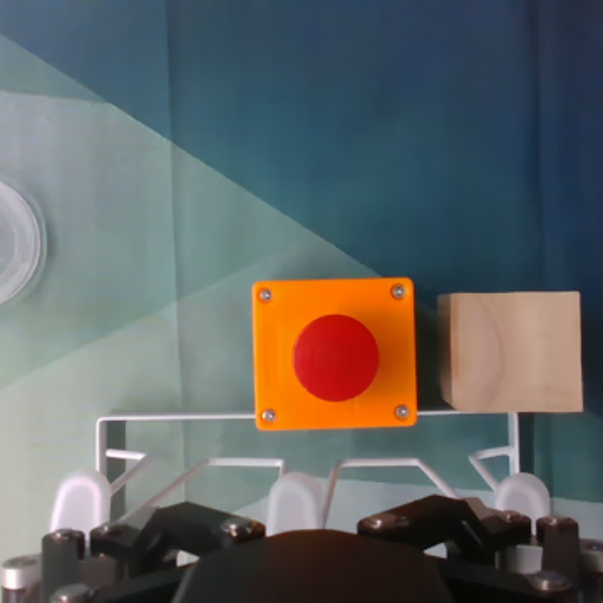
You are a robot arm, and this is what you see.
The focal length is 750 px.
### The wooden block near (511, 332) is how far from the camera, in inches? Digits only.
14.7

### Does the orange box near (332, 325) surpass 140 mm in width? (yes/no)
No.

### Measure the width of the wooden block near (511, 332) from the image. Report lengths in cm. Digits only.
6.7

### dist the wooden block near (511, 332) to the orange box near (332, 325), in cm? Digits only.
9.4

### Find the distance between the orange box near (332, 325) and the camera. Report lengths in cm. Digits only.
34.3

